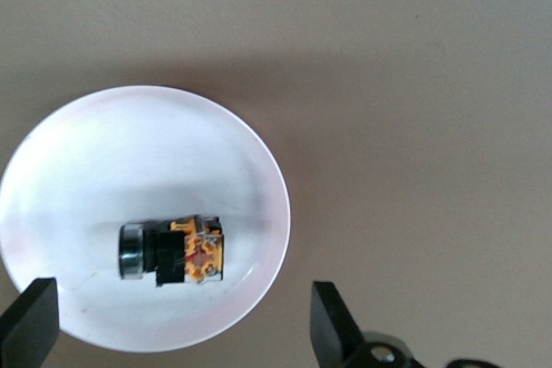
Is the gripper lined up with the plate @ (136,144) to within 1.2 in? No
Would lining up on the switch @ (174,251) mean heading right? No
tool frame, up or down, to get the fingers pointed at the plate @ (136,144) up
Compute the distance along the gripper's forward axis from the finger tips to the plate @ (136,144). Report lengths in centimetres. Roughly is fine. 12
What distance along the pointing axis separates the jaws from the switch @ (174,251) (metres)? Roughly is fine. 0.10
